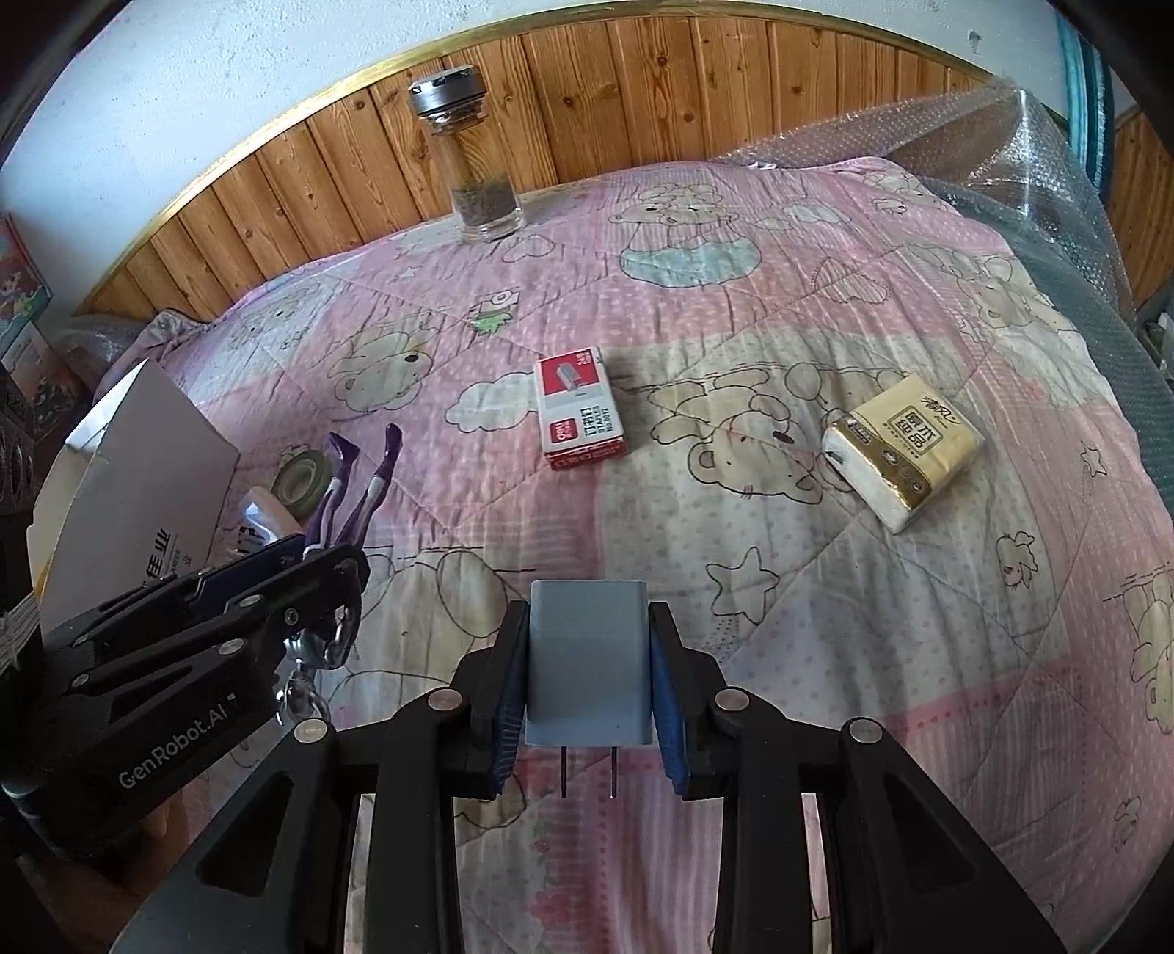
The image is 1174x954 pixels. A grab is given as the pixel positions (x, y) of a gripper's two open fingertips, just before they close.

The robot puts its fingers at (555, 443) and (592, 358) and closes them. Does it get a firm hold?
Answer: No

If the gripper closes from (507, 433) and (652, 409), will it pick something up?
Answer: Yes

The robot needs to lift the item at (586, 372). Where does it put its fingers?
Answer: [[522, 423], [633, 396]]

